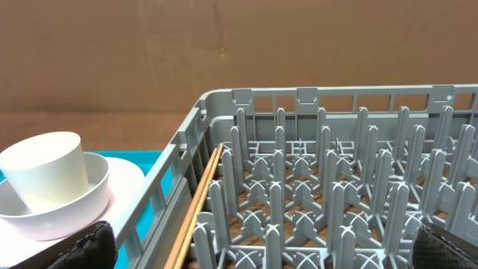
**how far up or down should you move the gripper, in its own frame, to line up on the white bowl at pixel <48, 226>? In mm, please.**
down by 153 mm

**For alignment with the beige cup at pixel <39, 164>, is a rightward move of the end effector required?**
no

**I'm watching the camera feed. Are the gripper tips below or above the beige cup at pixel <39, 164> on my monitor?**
below

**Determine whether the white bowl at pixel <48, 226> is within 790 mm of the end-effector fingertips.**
yes

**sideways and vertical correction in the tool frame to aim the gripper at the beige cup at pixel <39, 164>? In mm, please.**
left by 222 mm, down by 92 mm

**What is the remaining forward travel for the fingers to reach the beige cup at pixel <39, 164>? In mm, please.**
189 mm

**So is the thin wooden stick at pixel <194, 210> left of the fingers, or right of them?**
left

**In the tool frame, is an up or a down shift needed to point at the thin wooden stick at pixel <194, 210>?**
down

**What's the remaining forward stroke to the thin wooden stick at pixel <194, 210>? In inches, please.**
7.6 in

